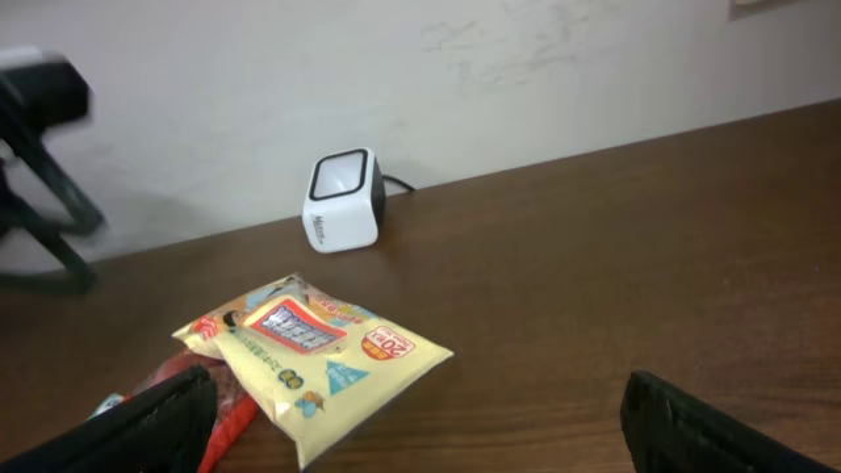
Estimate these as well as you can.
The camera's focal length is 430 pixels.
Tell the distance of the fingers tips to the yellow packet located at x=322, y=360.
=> approximately 22.7 cm
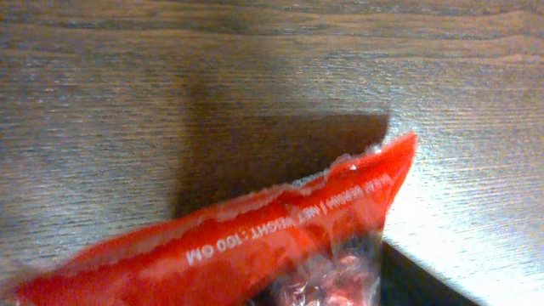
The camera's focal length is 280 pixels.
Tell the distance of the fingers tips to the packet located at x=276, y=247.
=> approximately 2.5 cm
